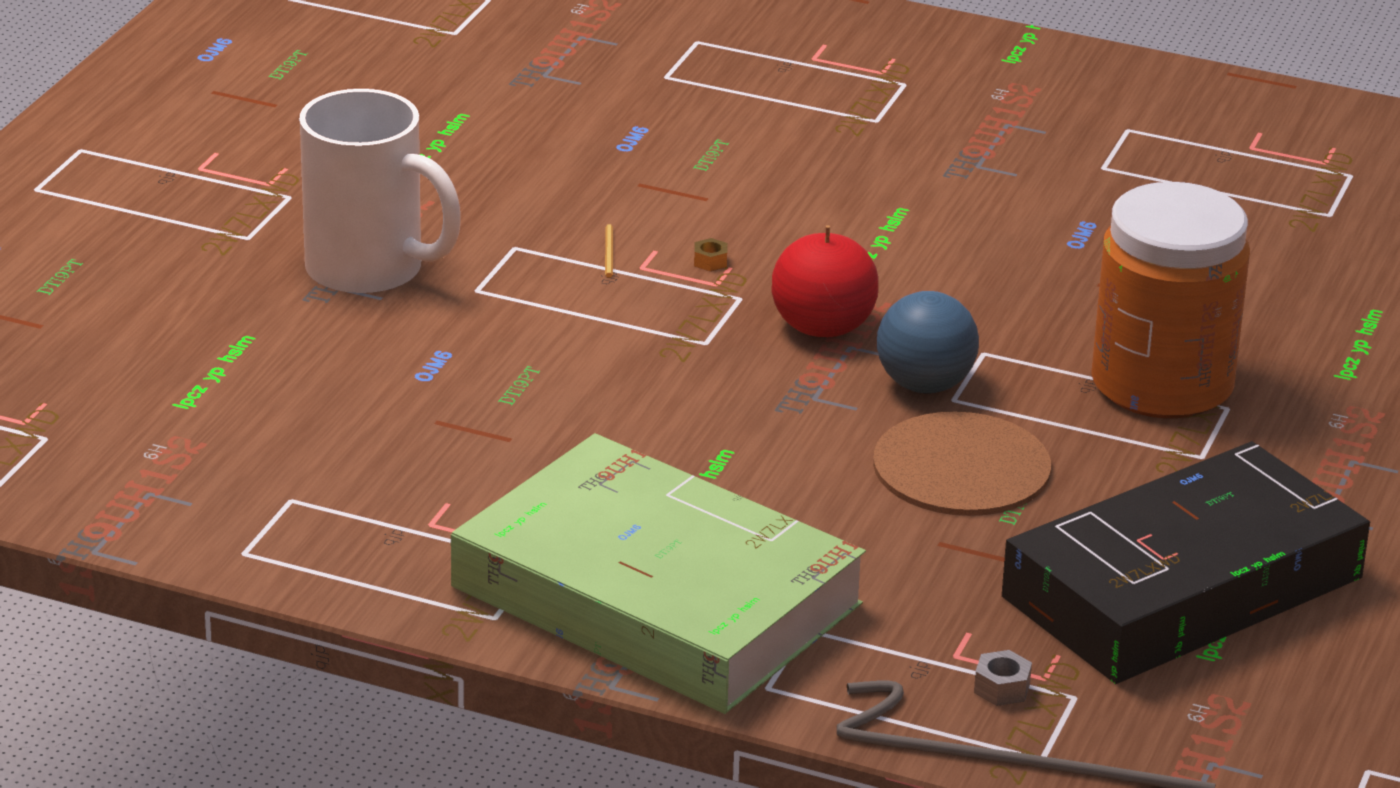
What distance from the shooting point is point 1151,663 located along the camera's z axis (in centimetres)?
191.6

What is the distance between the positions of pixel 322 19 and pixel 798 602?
752mm

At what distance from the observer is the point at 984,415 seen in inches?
82.99

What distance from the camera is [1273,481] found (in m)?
2.00

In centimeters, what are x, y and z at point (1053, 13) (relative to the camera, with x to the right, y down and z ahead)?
(36.1, -38.8, 390.7)

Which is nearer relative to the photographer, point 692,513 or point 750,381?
point 692,513

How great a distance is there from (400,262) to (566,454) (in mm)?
248

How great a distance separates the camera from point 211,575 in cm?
196.8

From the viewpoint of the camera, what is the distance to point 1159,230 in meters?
2.07

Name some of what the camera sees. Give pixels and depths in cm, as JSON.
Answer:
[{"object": "mug", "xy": [368, 192], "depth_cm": 217.5}, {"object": "jar", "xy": [1171, 300], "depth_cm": 207.0}]

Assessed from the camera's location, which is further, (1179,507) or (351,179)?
(351,179)

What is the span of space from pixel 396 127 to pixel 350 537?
12.43 inches

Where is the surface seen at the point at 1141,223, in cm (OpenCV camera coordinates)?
(23.9, -9.2, 207.6)

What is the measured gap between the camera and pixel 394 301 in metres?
2.20

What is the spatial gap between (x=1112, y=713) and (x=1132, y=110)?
2.084 ft

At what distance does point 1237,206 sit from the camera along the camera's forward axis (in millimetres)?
2094

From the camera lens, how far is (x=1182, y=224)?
2.08 metres
